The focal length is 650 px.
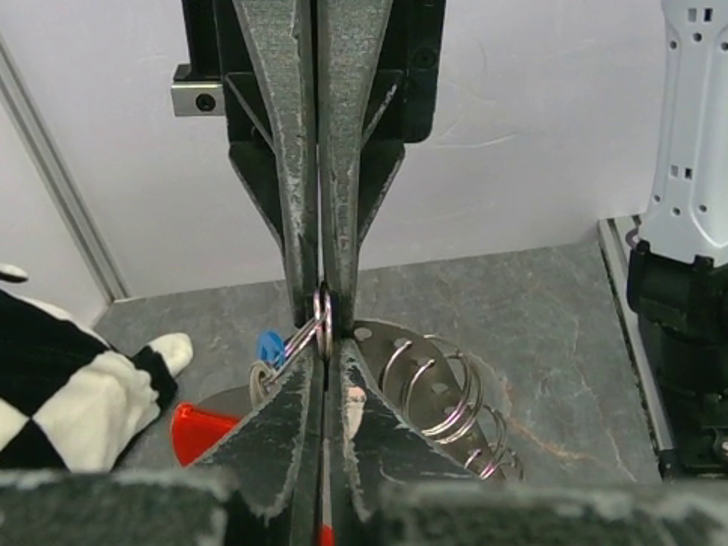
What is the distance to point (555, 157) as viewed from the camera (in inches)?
31.63

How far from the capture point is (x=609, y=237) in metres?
0.809

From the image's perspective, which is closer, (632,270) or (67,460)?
(632,270)

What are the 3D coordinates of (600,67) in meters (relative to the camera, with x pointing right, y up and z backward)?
(0.264, 0.230, -0.739)

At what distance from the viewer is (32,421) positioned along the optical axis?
21.64 inches

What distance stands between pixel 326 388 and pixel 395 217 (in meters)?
0.775

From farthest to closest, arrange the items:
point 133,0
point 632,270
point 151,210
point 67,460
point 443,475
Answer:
point 151,210 > point 133,0 > point 67,460 > point 632,270 > point 443,475

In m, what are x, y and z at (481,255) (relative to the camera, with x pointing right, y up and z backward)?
(0.159, 0.023, -0.895)

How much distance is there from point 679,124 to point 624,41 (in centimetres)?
30.7

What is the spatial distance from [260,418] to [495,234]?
79.9 cm

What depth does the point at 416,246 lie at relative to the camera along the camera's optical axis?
35.41 inches

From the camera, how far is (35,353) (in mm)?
588

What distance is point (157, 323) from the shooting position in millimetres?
902

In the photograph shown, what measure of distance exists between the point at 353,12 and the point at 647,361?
0.567 metres

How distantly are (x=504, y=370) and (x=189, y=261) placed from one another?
1.725 ft

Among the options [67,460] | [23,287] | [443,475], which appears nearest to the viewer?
[443,475]

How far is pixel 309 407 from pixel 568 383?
56.2cm

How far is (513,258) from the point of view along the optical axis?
2.697 ft

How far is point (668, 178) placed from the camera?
48.2cm

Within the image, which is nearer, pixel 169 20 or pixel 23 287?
pixel 169 20

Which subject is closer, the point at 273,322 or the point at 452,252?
the point at 273,322

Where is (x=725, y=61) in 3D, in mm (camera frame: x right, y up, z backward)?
(229, 134, -420)

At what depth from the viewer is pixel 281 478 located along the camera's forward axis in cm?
7.5
